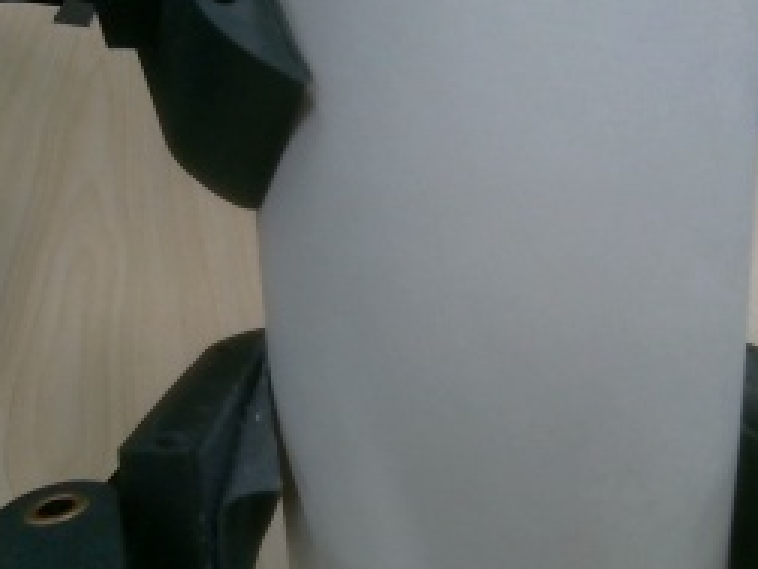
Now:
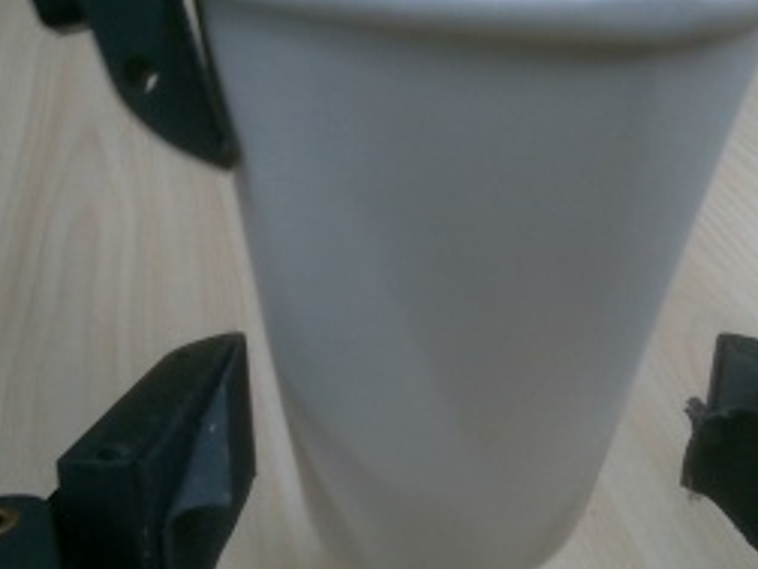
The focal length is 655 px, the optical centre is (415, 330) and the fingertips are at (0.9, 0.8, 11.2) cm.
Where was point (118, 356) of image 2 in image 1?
[110, 377]
